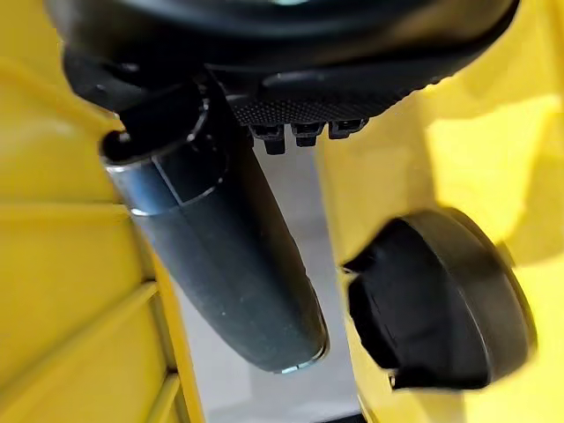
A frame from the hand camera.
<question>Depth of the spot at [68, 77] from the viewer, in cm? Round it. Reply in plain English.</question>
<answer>It's roughly 5 centimetres from the lens.</answer>
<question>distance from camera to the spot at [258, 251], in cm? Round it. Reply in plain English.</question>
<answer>7 centimetres.</answer>
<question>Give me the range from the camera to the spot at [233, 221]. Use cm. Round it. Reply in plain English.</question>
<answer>It's roughly 6 centimetres from the lens.</answer>
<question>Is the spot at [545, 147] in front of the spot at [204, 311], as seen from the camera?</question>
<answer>No.</answer>
